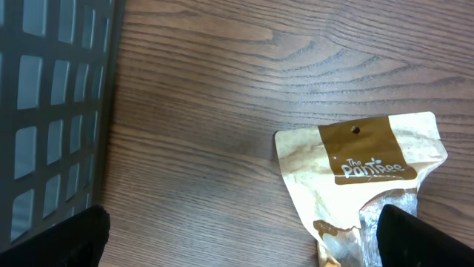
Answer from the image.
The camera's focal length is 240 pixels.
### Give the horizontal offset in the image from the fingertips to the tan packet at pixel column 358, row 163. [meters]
Close to 0.107 meters to the right.

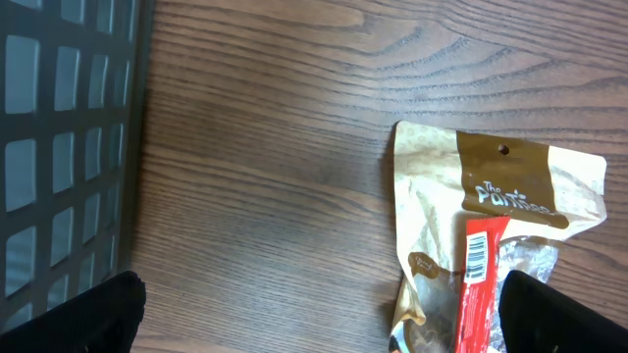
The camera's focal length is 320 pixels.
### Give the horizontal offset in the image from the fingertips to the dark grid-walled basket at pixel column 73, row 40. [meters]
Close to 0.103 meters to the left.

